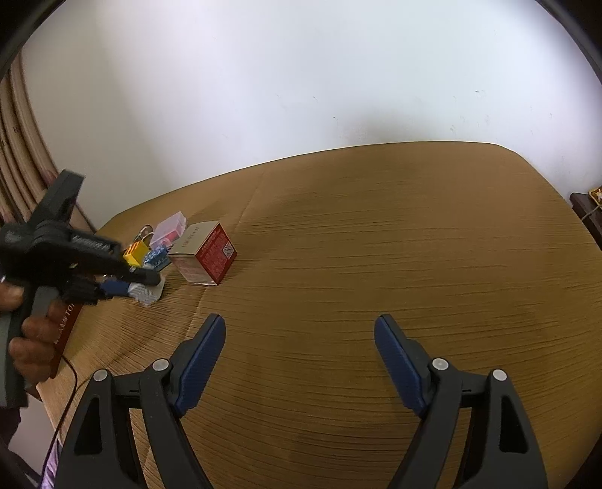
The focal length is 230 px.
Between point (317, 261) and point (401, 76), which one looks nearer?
point (317, 261)

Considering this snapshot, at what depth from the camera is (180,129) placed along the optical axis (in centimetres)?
46.1

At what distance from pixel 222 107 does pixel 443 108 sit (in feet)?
1.497

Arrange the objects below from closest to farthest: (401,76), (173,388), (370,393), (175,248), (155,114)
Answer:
1. (173,388)
2. (370,393)
3. (175,248)
4. (401,76)
5. (155,114)

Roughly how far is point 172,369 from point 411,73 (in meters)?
0.487

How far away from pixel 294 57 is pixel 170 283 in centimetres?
42.6

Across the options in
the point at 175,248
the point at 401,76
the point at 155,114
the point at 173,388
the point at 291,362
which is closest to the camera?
the point at 173,388

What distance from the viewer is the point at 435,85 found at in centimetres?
28.0

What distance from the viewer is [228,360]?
0.171 meters

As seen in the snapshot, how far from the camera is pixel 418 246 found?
0.627 ft

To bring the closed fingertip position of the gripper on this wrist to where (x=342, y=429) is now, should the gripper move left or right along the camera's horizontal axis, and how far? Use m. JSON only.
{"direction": "right", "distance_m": 0.026}

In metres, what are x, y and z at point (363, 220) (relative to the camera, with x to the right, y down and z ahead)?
(0.069, -0.037, 0.237)

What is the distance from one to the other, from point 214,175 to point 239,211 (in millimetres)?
288

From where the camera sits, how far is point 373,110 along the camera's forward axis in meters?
0.357

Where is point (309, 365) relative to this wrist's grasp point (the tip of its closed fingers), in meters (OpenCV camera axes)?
(0.007, 0.042, 0.021)

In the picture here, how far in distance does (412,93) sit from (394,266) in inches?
13.91

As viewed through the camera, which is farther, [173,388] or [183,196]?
[183,196]

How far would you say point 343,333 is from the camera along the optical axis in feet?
0.525

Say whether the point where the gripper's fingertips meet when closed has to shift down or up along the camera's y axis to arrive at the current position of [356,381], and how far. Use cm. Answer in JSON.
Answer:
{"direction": "down", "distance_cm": 4.6}

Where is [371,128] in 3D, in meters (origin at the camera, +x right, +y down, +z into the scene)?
(0.139, -0.244, 0.381)

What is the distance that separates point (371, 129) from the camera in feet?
1.255

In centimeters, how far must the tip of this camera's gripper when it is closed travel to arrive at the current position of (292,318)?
5.5

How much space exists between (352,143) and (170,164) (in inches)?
18.79

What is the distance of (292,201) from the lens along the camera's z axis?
0.995ft

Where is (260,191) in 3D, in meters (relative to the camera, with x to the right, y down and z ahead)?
(-0.060, -0.099, 0.350)

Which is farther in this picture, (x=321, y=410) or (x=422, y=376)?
(x=321, y=410)

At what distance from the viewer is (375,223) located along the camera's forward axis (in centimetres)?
22.9
